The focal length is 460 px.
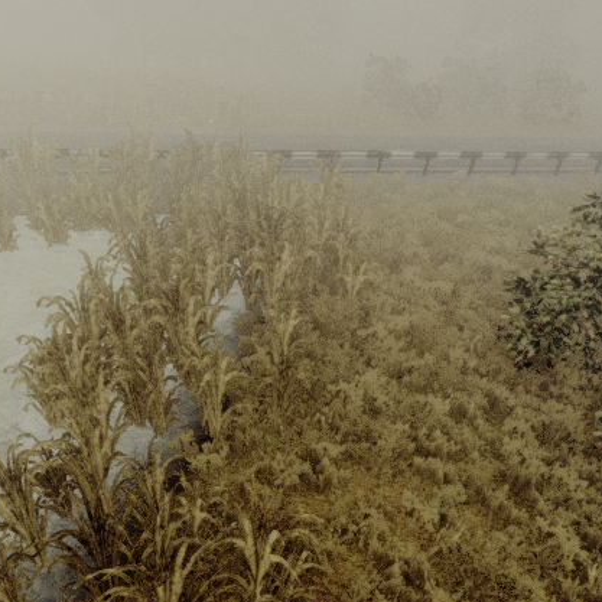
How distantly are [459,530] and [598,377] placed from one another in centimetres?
424

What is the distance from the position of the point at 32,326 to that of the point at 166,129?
18125mm

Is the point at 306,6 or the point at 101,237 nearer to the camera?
the point at 101,237

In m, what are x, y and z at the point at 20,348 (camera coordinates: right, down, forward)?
(-5.41, 0.92, 8.23)

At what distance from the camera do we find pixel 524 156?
21.0m

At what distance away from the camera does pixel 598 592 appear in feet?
16.7

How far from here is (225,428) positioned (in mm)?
6289

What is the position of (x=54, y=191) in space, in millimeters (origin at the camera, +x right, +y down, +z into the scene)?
(-7768, -3440, 13752)

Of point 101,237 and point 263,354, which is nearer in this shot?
point 263,354

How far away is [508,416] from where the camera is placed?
294 inches

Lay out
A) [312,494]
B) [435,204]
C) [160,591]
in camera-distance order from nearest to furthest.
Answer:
1. [160,591]
2. [312,494]
3. [435,204]

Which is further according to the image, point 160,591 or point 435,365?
point 435,365

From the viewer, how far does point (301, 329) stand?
7.68 m

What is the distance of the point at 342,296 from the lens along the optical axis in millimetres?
10049

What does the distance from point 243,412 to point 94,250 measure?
336 inches

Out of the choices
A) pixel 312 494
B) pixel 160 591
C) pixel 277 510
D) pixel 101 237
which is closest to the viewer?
pixel 160 591

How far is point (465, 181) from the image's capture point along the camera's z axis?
1965cm

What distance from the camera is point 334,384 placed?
7.02 meters

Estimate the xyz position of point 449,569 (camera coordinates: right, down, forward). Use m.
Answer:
(1.62, 2.99, 5.26)

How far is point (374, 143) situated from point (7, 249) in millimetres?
17694

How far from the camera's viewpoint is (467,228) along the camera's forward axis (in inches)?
548
